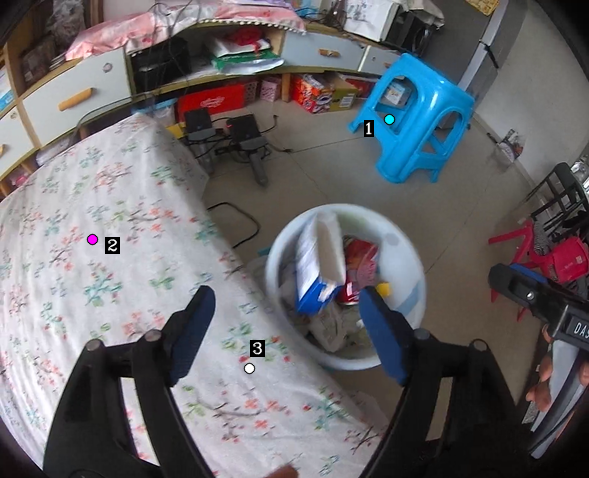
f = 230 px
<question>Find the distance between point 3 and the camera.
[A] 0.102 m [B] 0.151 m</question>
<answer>B</answer>
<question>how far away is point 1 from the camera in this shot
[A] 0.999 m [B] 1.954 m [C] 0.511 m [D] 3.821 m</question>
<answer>A</answer>
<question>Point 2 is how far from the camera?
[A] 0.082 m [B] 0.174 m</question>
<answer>B</answer>
